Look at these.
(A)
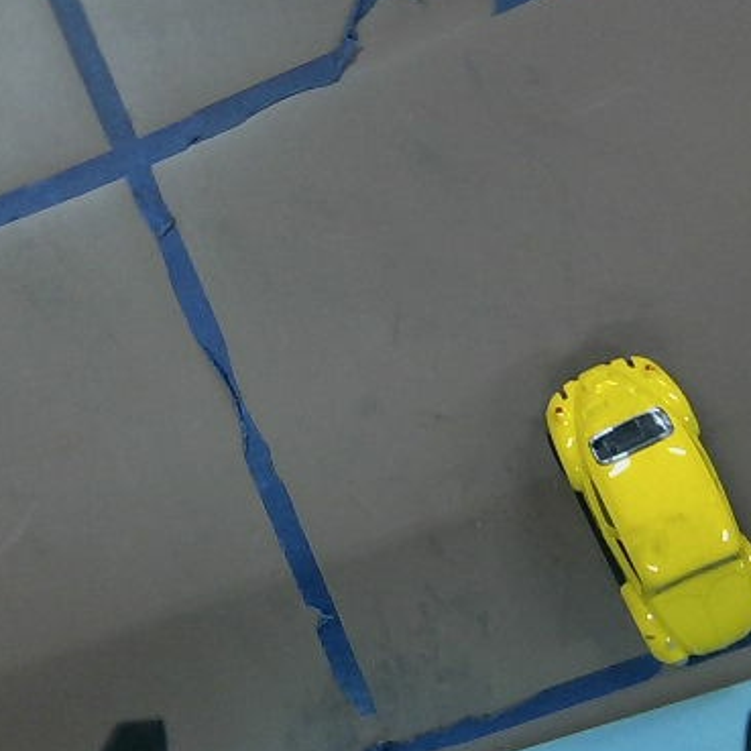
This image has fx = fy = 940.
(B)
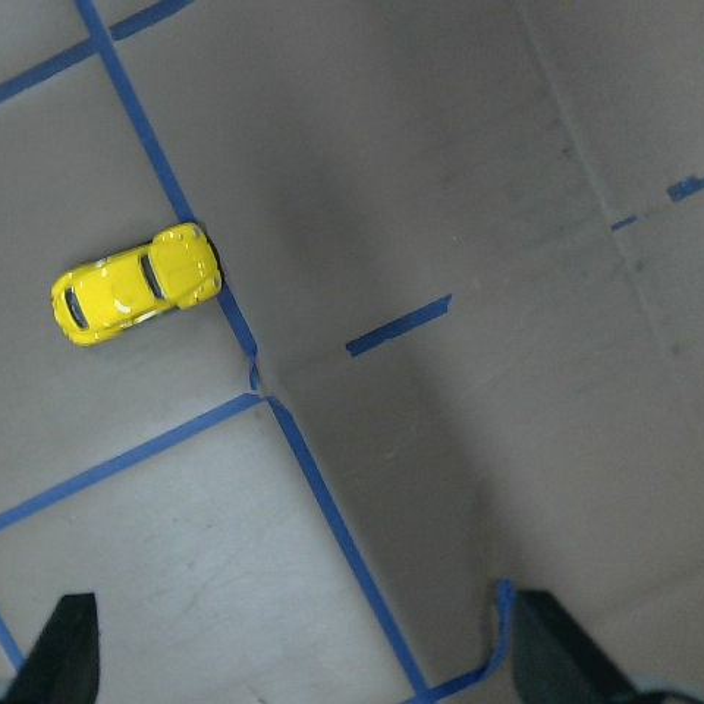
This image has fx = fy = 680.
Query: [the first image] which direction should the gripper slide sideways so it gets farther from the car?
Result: left
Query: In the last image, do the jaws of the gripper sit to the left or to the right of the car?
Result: right
